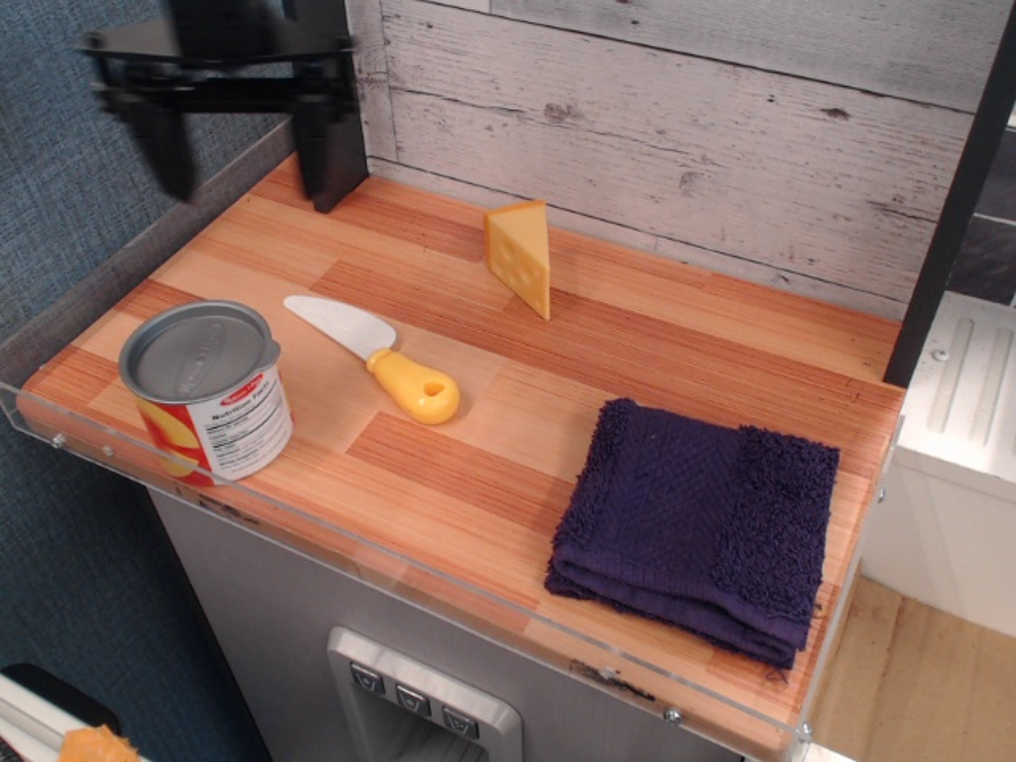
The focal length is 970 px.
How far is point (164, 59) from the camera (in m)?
0.357
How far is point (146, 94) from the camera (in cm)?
36.6
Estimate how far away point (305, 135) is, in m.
0.381
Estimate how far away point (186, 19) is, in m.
0.345
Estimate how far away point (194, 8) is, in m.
0.342
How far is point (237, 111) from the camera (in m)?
0.382
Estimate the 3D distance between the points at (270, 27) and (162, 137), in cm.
6.0
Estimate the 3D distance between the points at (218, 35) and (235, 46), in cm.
0.7
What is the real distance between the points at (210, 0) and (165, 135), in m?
0.060
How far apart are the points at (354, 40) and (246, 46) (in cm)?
4.1
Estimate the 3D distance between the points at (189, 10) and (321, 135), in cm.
6.5
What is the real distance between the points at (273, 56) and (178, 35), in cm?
3.4
